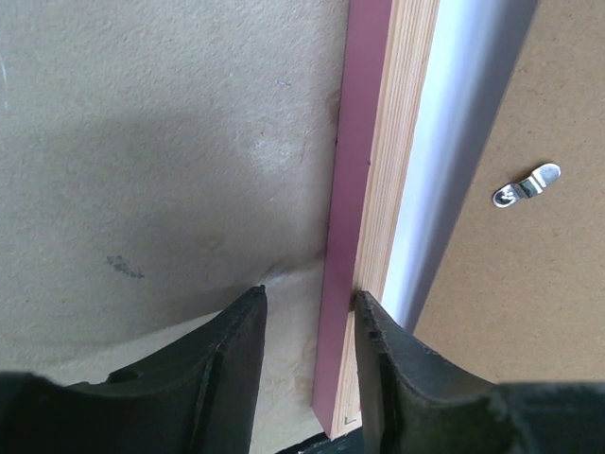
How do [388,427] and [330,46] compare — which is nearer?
[388,427]

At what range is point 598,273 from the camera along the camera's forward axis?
172mm

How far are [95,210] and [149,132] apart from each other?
0.03m

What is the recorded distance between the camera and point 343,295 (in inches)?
6.12

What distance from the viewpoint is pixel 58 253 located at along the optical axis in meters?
0.11

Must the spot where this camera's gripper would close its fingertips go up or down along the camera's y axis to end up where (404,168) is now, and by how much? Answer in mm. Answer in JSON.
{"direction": "up", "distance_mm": 45}

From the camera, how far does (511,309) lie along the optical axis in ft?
0.59

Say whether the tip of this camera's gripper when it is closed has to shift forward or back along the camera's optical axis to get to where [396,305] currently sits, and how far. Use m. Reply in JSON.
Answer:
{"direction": "forward", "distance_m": 0.024}

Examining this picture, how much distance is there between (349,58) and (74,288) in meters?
0.10

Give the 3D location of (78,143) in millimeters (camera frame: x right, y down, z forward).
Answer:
(-54, -20, 103)

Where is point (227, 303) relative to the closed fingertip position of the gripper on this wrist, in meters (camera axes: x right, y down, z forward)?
(-0.030, 0.002, 0.001)

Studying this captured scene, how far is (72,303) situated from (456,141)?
0.439 feet

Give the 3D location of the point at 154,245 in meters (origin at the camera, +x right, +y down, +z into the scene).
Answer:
(-0.044, 0.006, 0.125)

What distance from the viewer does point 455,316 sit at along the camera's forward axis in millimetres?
181

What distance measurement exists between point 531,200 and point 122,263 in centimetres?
14.8

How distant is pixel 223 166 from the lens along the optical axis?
0.12m

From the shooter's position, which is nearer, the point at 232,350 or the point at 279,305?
the point at 232,350

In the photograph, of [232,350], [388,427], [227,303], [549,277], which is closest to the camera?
[388,427]

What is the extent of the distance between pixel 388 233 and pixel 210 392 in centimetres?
8.7

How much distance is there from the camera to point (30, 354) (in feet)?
0.41

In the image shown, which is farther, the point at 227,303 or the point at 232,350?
the point at 227,303

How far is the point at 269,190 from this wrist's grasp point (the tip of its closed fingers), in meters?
0.04

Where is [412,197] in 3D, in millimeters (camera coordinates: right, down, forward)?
(41, -11, 147)

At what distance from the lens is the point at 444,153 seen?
5.58 inches

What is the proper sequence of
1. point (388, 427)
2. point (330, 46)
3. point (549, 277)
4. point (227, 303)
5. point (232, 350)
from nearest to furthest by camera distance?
point (388, 427) < point (232, 350) < point (330, 46) < point (227, 303) < point (549, 277)

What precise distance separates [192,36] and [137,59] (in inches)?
0.56

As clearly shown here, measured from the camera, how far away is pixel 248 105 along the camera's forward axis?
0.380 feet
